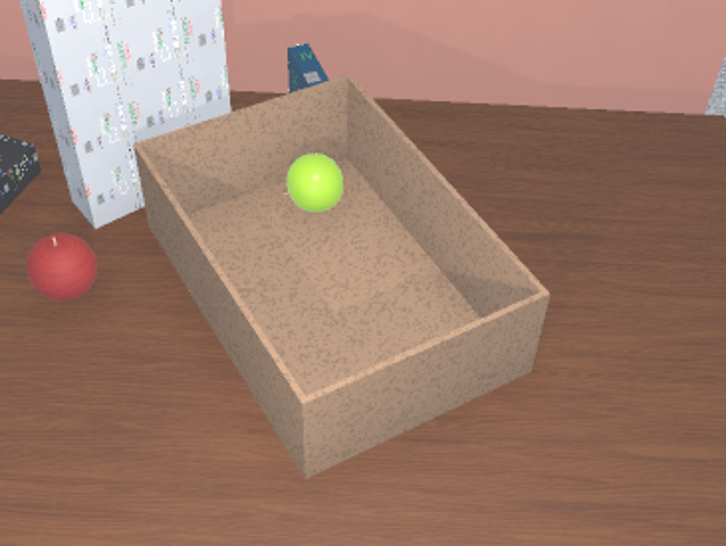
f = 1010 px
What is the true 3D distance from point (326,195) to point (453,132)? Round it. Roughly 23 cm in a straight line.
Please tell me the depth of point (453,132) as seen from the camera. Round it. Close to 129 cm.
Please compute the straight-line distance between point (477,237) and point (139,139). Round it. 39 cm or so.
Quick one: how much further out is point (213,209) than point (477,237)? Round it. 16 cm.
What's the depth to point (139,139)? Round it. Roughly 111 cm from the viewpoint.
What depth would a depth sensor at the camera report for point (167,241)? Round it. 110 cm, roughly.
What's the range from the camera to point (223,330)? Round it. Its depth is about 102 cm.
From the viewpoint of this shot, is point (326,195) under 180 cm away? Yes
